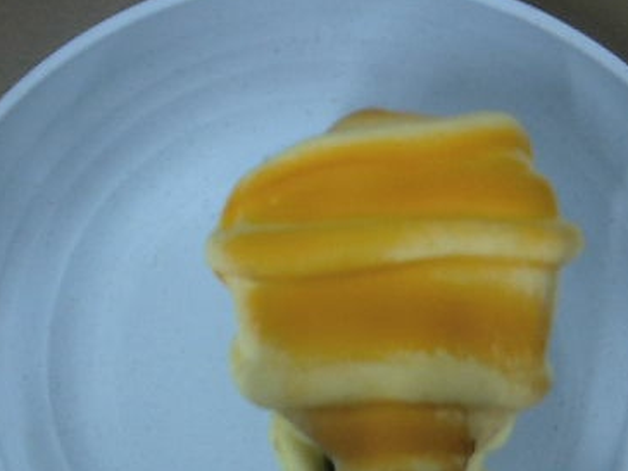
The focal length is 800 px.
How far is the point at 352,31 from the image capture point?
17.6 cm

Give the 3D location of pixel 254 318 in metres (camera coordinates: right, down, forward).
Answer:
(-0.010, 0.015, 0.142)

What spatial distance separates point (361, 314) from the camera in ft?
0.45

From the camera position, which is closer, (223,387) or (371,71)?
(371,71)

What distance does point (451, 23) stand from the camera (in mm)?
171

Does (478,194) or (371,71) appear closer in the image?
(478,194)

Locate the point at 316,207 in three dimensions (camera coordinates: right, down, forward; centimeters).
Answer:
(0.0, -0.5, 14.4)

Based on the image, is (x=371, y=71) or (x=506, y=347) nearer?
(x=506, y=347)

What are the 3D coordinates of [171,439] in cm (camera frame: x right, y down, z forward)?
(-3.6, 5.2, 20.9)

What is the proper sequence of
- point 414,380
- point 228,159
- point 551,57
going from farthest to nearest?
1. point 228,159
2. point 551,57
3. point 414,380

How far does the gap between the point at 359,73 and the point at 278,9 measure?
0.03 m

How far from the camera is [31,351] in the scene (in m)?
0.20

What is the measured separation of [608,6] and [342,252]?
3.74 inches

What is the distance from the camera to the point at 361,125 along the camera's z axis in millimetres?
151

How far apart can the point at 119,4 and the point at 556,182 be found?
112mm

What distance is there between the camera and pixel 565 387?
20.2 cm

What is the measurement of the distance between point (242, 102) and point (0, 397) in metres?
0.09

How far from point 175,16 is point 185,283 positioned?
0.07m

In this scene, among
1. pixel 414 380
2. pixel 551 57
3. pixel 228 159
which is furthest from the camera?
pixel 228 159

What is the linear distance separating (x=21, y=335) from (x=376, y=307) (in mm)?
103

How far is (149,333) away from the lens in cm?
20.4

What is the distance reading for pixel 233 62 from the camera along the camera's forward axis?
181 millimetres

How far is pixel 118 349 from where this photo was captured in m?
0.20
